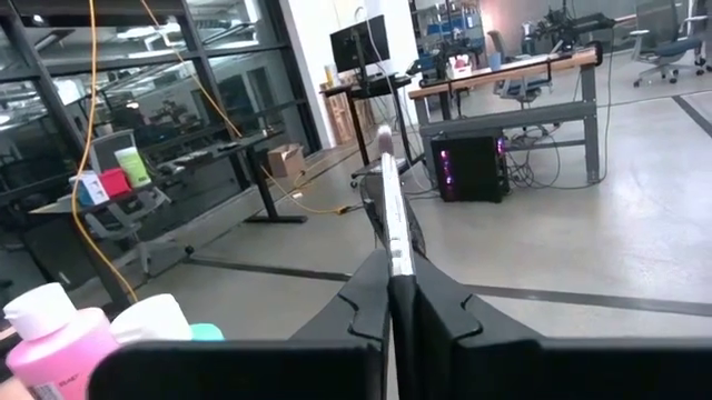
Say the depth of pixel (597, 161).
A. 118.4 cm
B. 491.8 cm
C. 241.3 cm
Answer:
C.
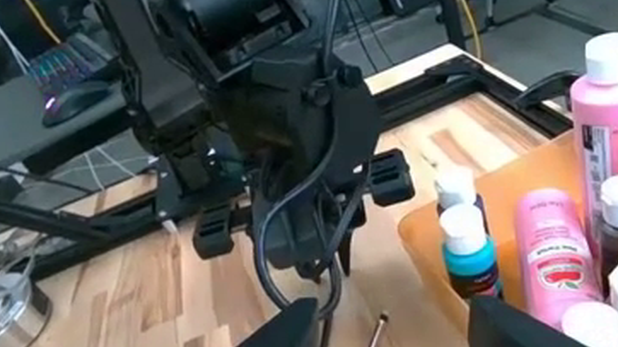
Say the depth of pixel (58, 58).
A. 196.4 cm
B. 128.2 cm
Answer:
B.
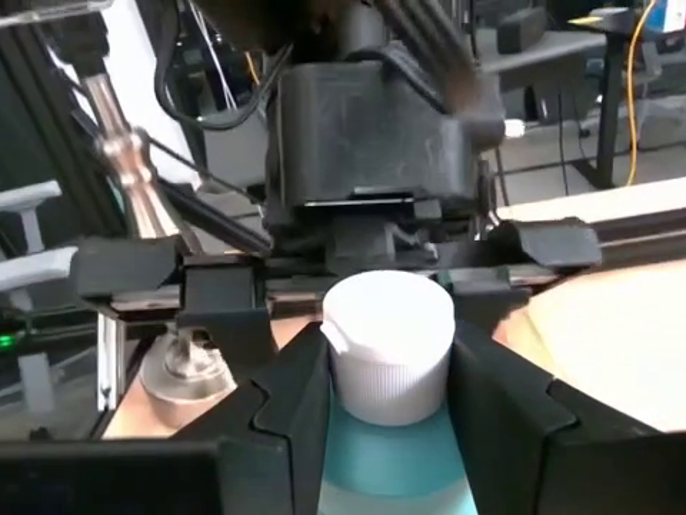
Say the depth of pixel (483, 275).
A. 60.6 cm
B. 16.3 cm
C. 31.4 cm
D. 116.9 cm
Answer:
B.
